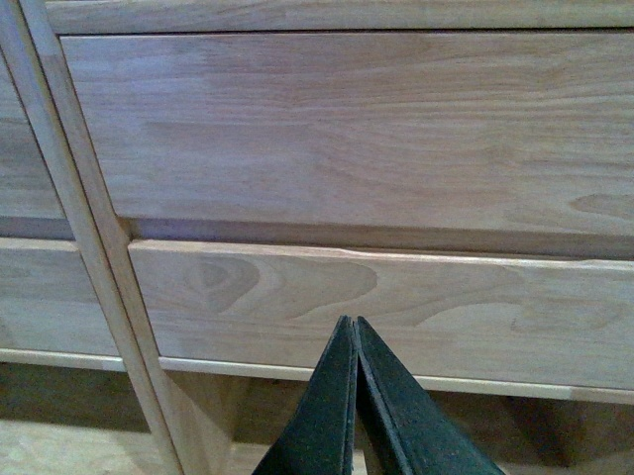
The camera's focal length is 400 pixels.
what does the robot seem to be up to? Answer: it looks like it's facing the wooden drawers, maybe about to open or close one, though that's not certain from this one photo.
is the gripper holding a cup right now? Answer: no, it isn't
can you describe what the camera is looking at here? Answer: it's a close view of a pale wooden piece of furniture with wide flat panels that look like drawer fronts, split by a vertical post on the left. there's an open gap along the bottom, and a dark pointed gripper sticks up into the view from below.
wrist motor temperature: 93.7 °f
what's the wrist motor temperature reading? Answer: 93.7 °f
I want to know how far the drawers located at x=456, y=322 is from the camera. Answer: 35.8 cm, roughly.
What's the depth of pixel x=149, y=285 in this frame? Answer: It's about 37.6 cm away.
